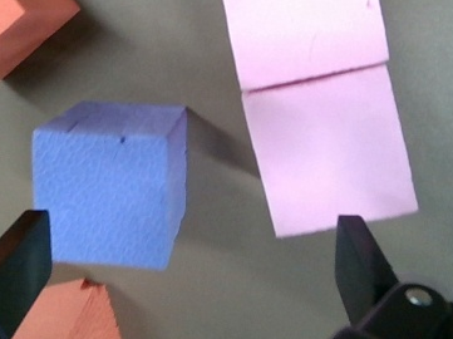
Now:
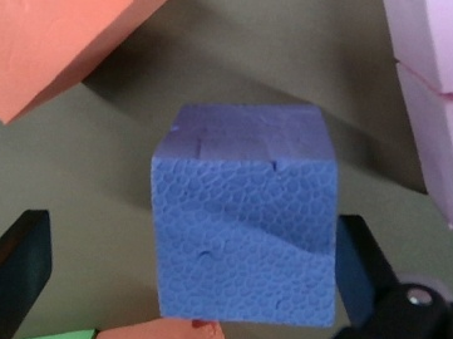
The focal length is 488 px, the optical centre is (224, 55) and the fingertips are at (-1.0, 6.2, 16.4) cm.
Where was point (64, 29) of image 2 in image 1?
out of view
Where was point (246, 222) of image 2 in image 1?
[101, 183]
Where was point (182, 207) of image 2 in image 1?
[54, 170]
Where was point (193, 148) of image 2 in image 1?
[68, 126]
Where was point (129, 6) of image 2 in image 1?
[23, 17]
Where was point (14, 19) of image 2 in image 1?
out of view
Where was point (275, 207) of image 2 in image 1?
[122, 172]
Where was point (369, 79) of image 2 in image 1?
[224, 88]
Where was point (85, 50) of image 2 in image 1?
out of view
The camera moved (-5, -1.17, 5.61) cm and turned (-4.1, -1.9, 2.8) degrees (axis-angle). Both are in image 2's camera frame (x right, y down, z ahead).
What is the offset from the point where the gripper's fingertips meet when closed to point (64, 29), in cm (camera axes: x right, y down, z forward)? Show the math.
In image 1: out of view, so can't triangulate
Depth by eye ~ 15.0 cm
Right of the camera = (x - centre x) * depth / focal length = (64 - 224) * 15.0 / 488 = -4.9 cm
Down from the camera = (y - centre y) * depth / focal length = (29 - 55) * 15.0 / 488 = -0.8 cm
Offset = (right, down, depth) - fingertips = (-4.9, -0.8, 15.0) - (-1.0, 6.2, 16.4) = (-3.9, -7.0, -1.4) cm
Between the fingers? no
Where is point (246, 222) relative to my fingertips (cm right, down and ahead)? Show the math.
In image 1: (101, 183)
Lens distortion: small
With the camera's turn undone = (101, 183) rotated by (4.1, 1.9, -2.8) degrees = (125, 151)
Parallax in x = 125 - 246 = -121 px
Pixels from centre = 125 - 224 = -99 px
Depth = (focal length * move right - pixels from centre * move ahead) / parallax = (488 * (-5) - (-99) * 5.61) / (-121) = (-2440 - (-555.39)) / (-121) = -1884.61 / (-121) = 15.6 cm
Right of the camera = (x - centre x) * depth / focal length = (246 - 224) * 15.6 / 488 = 0.7 cm
Down from the camera = (y - centre y) * depth / focal length = (222 - 55) * 15.6 / 488 = 5.3 cm
Offset = (right, down, depth) - fingertips = (0.7, 5.3, 15.6) - (-1.0, 6.2, 16.4) = (1.7, -0.9, -0.8) cm
Between the fingers? yes
